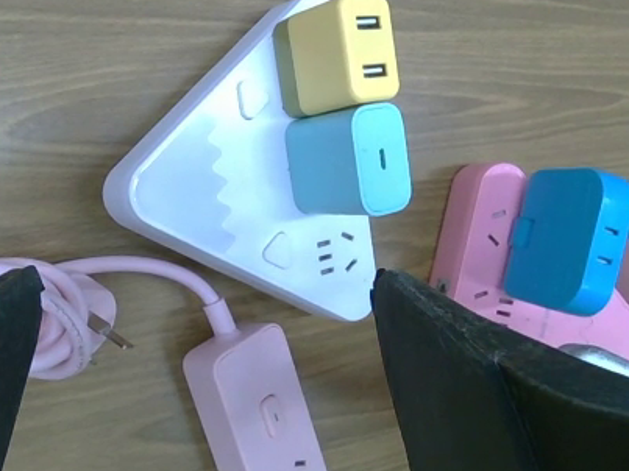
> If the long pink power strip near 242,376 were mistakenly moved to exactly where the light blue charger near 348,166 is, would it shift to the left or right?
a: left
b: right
b
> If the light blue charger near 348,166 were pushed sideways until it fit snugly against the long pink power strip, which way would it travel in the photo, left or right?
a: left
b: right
a
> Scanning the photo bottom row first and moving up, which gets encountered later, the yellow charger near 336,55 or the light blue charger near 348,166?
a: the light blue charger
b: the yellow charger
b
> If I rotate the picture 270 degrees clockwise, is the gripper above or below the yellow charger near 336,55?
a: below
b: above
a
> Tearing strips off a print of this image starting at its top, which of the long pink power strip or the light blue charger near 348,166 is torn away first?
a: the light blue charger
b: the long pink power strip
a
